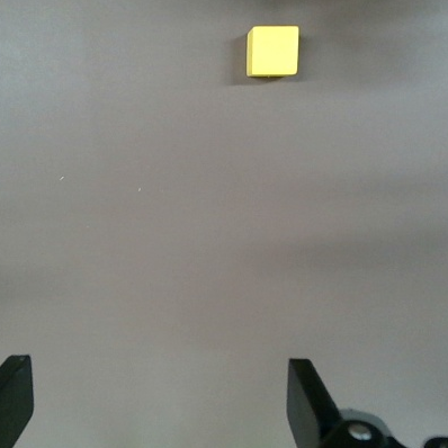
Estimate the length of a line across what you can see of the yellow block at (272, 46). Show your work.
Physical size ≈ 5.3 cm
Opposite edges: (272, 26), (272, 77)
Size in pixels = 77 - 26 = 51 px
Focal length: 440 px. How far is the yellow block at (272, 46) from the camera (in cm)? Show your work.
Depth = focal length * physical size / size in pixels = 440 * 5.3 / 51 = 45.7 cm
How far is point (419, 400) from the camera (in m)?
0.625
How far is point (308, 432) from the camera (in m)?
0.124
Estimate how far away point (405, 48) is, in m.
0.515
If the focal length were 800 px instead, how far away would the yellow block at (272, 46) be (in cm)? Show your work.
Depth = focal length * physical size / size in pixels = 800 * 5.3 / 51 = 83.1 cm
